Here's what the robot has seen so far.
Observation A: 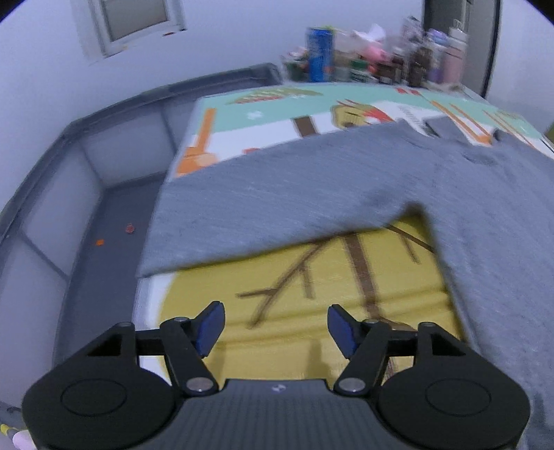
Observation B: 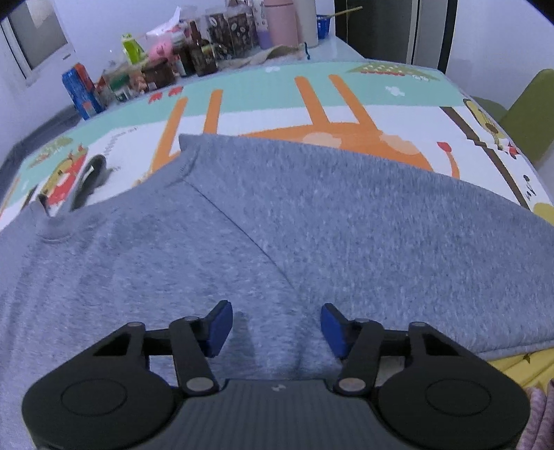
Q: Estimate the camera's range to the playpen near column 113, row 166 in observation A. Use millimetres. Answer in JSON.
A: {"answer_mm": 1458}
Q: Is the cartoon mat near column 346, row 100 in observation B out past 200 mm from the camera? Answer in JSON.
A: {"answer": true}
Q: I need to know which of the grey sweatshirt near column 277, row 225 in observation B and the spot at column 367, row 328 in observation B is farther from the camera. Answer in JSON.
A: {"answer": "grey sweatshirt near column 277, row 225 in observation B"}
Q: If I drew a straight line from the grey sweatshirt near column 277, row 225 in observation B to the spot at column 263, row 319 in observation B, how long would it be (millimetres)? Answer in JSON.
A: {"answer_mm": 78}
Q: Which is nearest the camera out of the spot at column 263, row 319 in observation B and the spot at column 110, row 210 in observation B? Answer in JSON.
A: {"answer": "spot at column 263, row 319 in observation B"}
